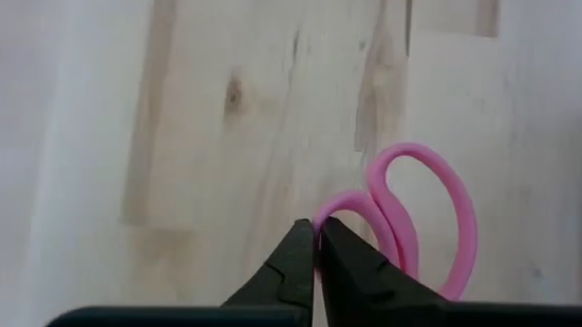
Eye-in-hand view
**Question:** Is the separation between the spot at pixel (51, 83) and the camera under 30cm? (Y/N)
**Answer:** Y.

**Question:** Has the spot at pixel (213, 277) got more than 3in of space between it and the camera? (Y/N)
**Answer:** Y.

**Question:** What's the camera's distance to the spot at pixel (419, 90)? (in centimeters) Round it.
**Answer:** Approx. 17cm.

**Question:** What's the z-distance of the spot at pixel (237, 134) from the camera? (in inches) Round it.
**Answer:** Approx. 6in.

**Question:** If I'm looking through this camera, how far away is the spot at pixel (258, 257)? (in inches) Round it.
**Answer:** Approx. 6in.

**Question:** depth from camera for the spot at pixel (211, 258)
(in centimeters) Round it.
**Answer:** Approx. 16cm.

